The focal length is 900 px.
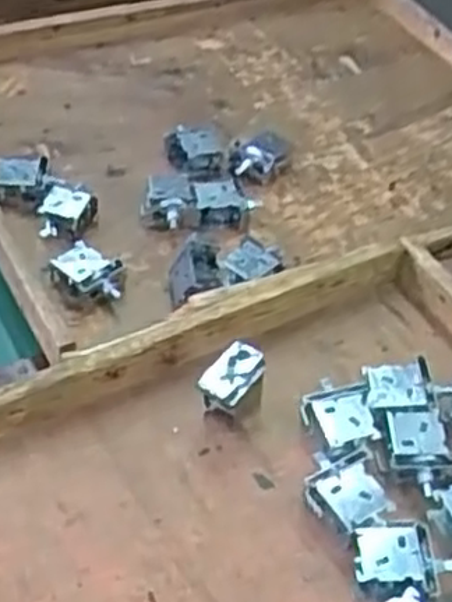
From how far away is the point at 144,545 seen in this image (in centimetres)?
47.2

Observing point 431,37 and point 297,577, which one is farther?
point 431,37

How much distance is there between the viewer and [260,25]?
870 mm

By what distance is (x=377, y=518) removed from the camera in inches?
18.17

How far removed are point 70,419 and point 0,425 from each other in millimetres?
42

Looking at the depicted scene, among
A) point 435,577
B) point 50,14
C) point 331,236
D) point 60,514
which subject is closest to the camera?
point 435,577

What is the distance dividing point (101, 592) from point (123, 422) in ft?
0.37

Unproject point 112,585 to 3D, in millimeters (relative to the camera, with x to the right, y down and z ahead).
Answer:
(-60, 149, 457)

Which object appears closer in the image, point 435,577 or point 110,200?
point 435,577

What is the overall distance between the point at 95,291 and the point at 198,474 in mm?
168

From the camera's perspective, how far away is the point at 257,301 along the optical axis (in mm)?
556

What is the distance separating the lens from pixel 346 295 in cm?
57.9

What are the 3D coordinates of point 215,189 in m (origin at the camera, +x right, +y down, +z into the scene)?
(-0.008, -0.081, 0.683)

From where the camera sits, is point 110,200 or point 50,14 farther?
point 50,14

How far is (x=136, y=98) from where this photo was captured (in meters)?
0.78

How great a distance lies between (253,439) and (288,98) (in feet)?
1.25

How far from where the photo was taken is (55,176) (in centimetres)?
68.4

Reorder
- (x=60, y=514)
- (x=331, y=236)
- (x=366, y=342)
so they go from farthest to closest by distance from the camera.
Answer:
(x=331, y=236) > (x=366, y=342) > (x=60, y=514)

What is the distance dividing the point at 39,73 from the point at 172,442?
41.5 centimetres

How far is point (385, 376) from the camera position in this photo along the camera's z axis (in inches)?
20.36

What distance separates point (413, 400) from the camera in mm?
510

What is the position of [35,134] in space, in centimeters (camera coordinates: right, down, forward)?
(-15.4, -13.3, 74.6)

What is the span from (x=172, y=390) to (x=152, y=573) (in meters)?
0.12
